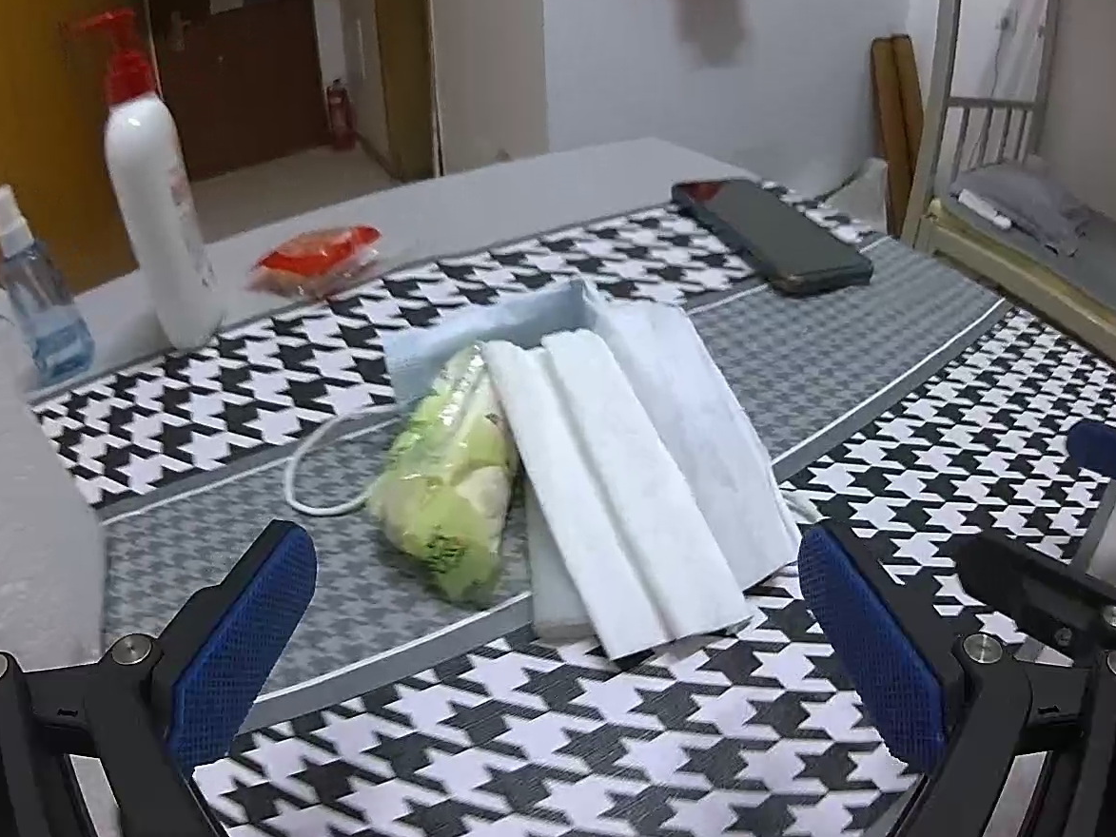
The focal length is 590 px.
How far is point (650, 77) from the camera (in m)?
1.387
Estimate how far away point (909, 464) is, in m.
0.215
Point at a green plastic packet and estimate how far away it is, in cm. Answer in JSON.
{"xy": [442, 487], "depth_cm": 17.4}
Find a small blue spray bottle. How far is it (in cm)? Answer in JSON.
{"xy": [56, 332], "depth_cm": 27.3}
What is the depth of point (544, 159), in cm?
53.6
